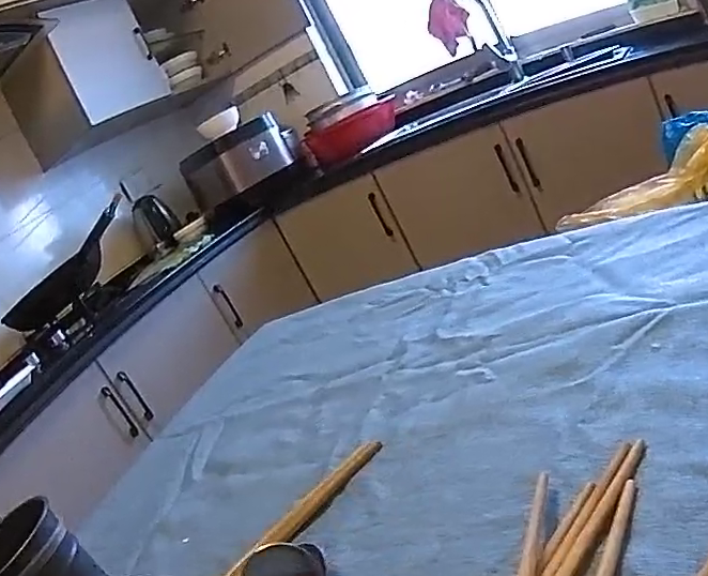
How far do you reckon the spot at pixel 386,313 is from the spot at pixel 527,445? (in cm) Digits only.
33.1

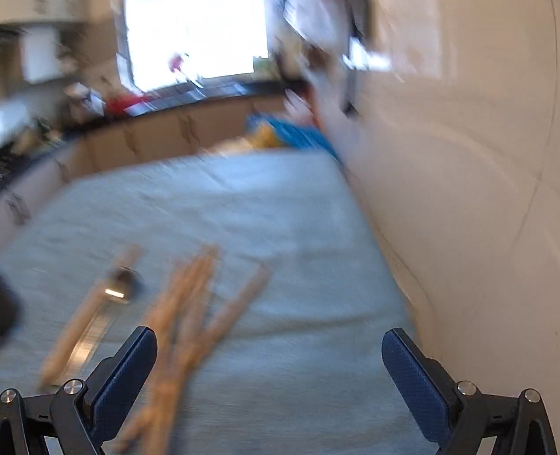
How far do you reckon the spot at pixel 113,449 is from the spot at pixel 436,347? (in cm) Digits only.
41.6

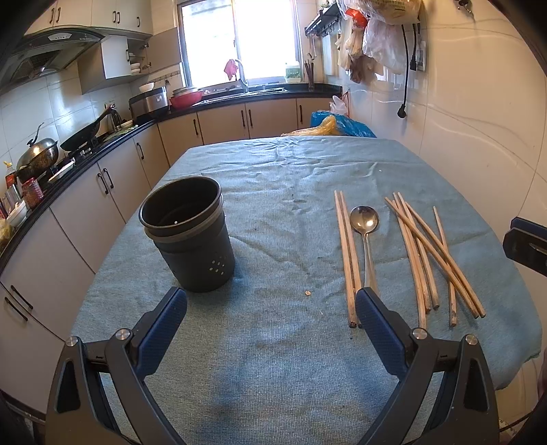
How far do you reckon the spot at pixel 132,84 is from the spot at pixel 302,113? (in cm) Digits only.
184.5

